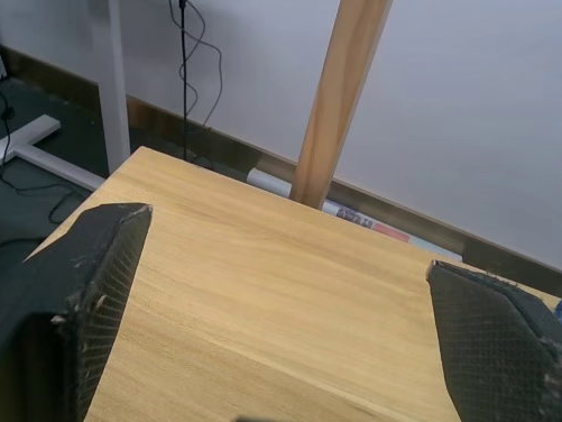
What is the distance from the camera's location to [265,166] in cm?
124.7

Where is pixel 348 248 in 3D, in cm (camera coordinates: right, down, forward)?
(3.7, 2.1, 24.6)

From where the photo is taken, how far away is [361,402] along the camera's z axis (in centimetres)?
18.1

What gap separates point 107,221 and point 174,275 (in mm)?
165

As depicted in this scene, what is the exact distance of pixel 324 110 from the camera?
0.245m

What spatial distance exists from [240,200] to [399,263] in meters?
0.105

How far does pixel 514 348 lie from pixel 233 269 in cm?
17.7

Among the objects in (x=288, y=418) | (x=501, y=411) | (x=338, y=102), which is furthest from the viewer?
(x=338, y=102)

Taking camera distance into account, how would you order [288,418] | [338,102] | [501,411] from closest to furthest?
[501,411] → [288,418] → [338,102]

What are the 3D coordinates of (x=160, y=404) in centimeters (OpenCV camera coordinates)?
(-5.1, 8.3, 18.2)

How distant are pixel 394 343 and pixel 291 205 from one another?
0.351 feet

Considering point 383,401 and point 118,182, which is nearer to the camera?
point 383,401

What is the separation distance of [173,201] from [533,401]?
24.2 centimetres

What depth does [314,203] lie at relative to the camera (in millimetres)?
286

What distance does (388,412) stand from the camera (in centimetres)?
17.8

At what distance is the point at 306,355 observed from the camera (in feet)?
0.650

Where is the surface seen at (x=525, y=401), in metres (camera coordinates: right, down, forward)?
(0.037, 0.029, 0.067)

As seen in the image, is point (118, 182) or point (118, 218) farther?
point (118, 182)

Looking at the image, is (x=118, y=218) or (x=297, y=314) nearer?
(x=118, y=218)

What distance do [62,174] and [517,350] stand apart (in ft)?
4.533

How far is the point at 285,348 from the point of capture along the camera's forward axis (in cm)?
20.1

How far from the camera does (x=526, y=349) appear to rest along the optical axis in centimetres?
6.9

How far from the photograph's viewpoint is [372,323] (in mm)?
209
